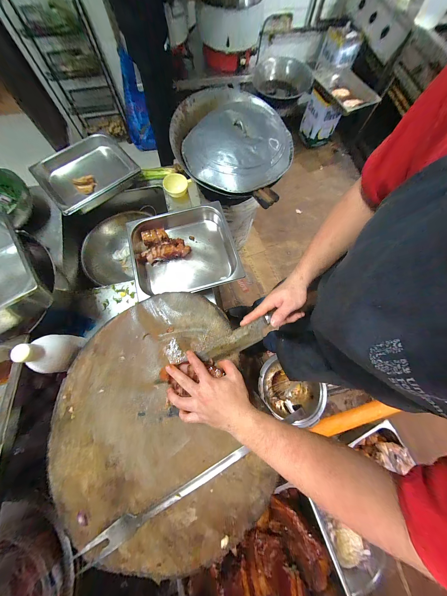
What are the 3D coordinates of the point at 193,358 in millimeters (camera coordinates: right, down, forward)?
(-59, 119, 370)

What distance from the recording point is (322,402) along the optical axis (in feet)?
3.47

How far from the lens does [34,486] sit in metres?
0.37

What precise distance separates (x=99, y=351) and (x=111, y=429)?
156mm

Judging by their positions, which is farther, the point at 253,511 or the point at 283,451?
the point at 253,511

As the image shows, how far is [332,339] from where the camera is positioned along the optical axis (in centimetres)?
32.0

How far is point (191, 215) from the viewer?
2.321 feet

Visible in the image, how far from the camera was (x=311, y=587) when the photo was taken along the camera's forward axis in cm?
41.6

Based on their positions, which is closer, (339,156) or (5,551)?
(5,551)

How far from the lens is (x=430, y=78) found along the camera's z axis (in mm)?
1490

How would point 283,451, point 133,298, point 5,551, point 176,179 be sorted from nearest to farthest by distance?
point 283,451 → point 5,551 → point 133,298 → point 176,179

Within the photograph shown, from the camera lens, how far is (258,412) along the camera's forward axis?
0.31m

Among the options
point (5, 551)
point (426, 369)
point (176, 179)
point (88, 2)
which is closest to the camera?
point (426, 369)

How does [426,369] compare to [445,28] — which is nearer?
[426,369]

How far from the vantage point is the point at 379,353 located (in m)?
0.22

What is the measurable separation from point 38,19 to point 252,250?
2.15 meters

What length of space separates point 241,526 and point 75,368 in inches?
17.09

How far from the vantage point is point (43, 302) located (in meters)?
0.45

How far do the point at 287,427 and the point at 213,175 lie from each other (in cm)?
91.0

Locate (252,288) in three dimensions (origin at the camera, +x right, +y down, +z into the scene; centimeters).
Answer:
(21.8, -7.3, 143.4)

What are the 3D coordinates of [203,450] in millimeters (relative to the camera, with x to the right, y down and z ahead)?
(-38, 294, 363)

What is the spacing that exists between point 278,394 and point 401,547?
3.110ft

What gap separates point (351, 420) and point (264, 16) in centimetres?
323.7
